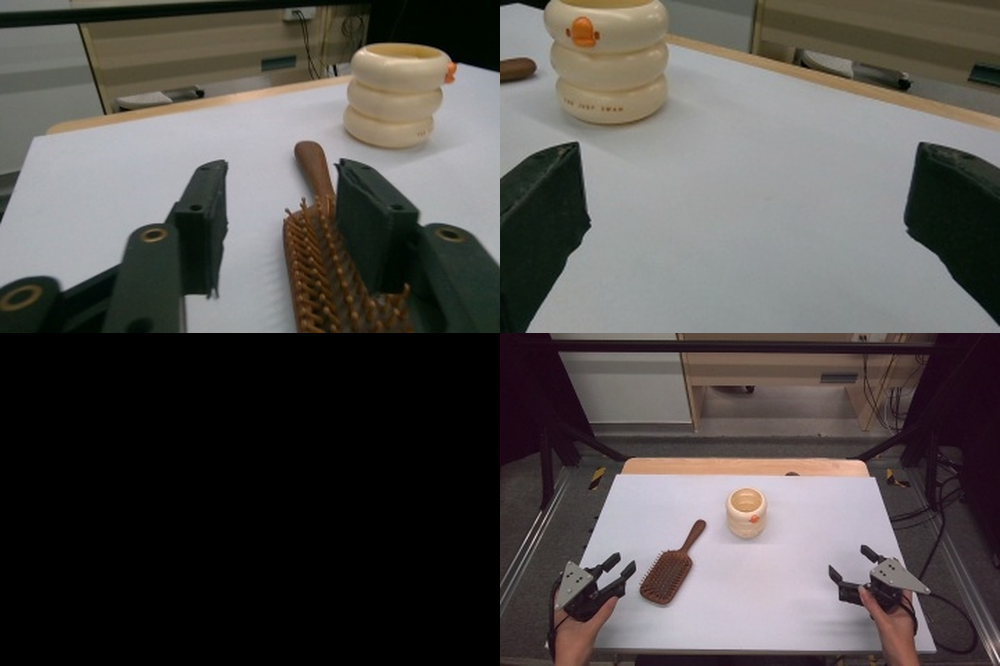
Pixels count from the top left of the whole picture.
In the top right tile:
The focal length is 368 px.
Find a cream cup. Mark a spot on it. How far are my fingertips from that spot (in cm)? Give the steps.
Where the fingertips would meet: at (740, 156), depth ≈ 11.2 cm
Cream cup: at (607, 60), depth ≈ 29.0 cm
Ahead = object depth - fingertip depth = 29.0 - 11.2 = 17.8 cm
Right of the fingertips ≈ -9.1 cm
Down from the fingertips ≈ -6.6 cm
Distance = √(ahead² + right² + down²) = √(17.8² + (-9.1)² + (-6.6)²) = 21.1 cm
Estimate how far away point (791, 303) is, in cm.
18.7
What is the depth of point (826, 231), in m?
0.231
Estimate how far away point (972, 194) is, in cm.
7.5
